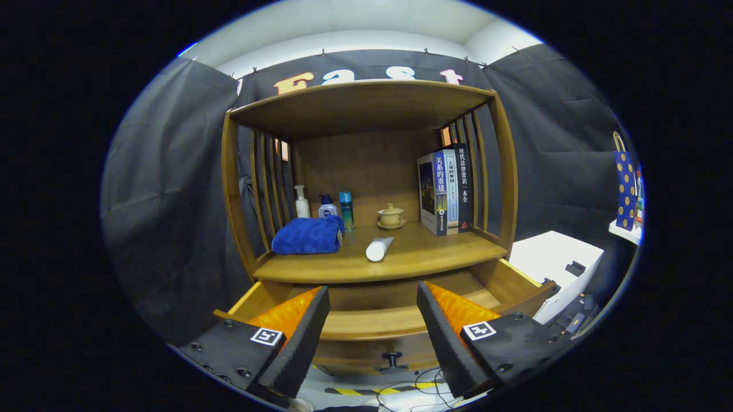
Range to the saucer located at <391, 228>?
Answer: Roughly 62.9 centimeters.
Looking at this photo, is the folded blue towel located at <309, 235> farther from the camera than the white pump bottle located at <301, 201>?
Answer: No.
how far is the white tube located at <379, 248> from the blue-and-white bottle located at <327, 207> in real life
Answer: Roughly 31.9 centimeters.
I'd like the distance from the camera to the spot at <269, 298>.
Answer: Roughly 35.0 centimeters.
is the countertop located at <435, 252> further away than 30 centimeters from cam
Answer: Yes.
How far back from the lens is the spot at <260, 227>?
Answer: Roughly 42.6 centimeters.
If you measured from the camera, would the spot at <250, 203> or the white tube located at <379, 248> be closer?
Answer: The white tube located at <379, 248>.
